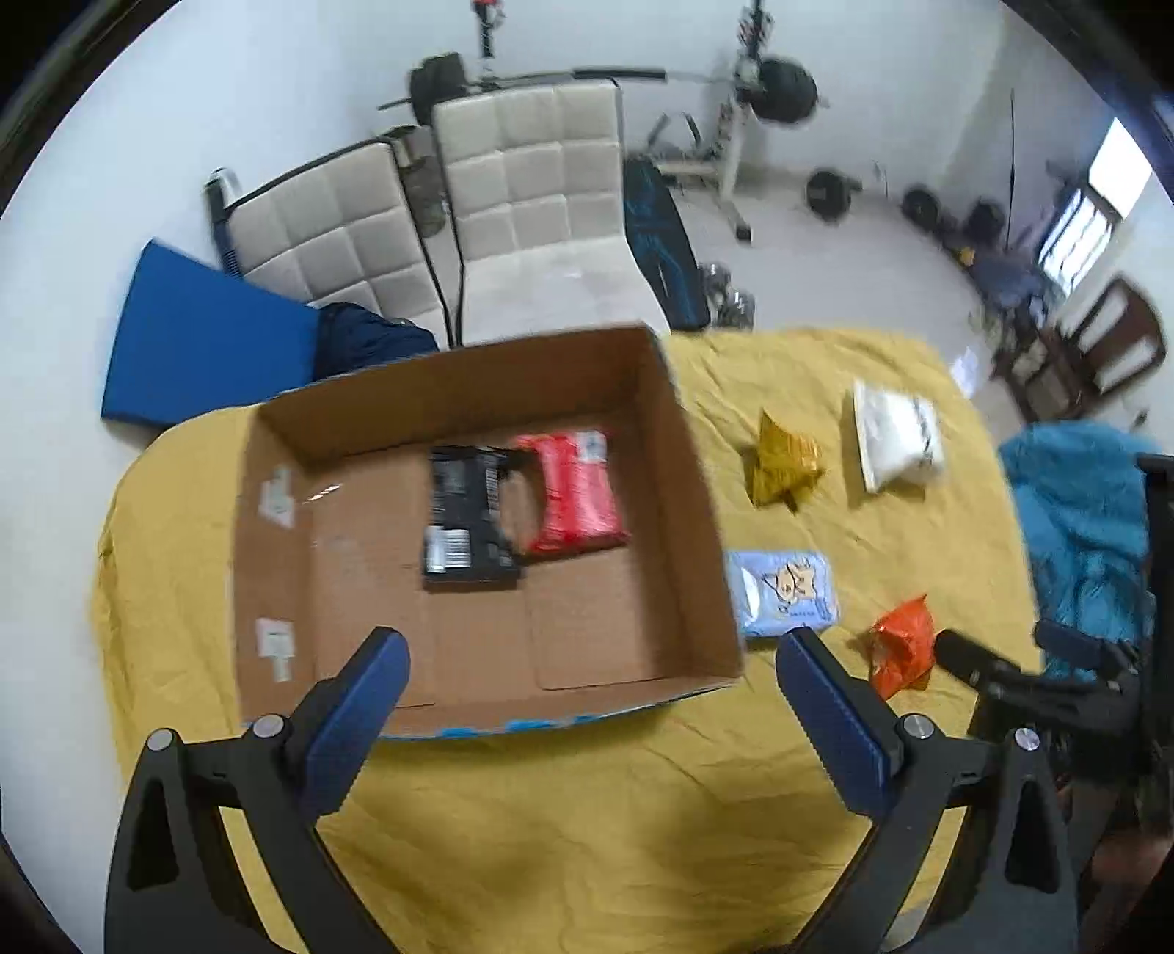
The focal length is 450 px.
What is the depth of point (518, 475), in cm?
39.5
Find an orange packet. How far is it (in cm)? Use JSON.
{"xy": [902, 646], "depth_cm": 30.6}
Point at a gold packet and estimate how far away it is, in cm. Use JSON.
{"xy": [782, 458], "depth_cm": 37.9}
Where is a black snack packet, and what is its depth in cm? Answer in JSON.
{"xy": [465, 528], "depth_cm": 36.4}
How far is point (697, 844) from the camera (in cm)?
28.8
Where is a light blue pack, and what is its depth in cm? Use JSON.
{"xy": [786, 590], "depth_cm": 35.0}
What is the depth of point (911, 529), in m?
0.39
